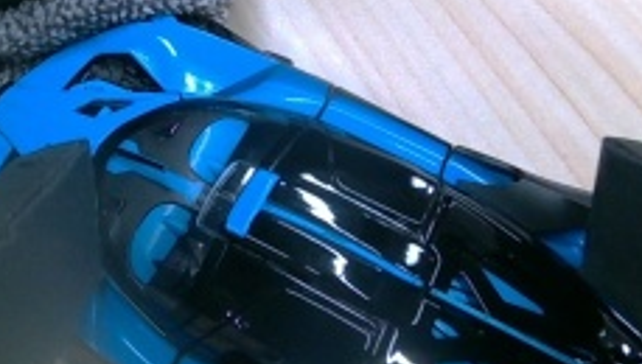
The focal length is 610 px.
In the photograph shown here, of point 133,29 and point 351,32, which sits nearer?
point 133,29

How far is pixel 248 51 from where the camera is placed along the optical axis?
0.377ft

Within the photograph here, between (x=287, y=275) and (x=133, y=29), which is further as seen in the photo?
(x=133, y=29)

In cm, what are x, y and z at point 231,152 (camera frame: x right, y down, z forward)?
(-1.5, -0.5, 10.3)

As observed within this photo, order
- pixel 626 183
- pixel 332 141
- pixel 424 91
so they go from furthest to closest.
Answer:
pixel 424 91 → pixel 332 141 → pixel 626 183

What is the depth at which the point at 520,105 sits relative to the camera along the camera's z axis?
142 millimetres

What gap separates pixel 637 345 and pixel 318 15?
100 millimetres

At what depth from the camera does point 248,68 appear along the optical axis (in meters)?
0.113

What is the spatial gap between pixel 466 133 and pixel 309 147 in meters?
0.050

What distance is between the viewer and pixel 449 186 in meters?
0.102

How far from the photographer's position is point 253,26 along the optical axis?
0.148 meters

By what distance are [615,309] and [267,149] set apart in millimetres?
56

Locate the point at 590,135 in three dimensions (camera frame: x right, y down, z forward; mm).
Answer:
(60, -11, 140)

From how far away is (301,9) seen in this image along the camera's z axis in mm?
150

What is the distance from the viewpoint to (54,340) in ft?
0.249

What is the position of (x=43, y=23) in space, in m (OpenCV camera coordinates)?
(-0.056, -0.032, 0.118)

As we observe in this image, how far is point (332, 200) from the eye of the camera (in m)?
0.096

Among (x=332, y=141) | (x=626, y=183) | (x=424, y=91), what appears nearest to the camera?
(x=626, y=183)

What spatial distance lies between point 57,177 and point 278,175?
0.034 meters

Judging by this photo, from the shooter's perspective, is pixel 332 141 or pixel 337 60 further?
pixel 337 60

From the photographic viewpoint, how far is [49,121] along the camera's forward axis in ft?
0.335

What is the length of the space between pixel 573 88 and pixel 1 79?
0.425 feet

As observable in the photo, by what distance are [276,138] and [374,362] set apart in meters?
0.039
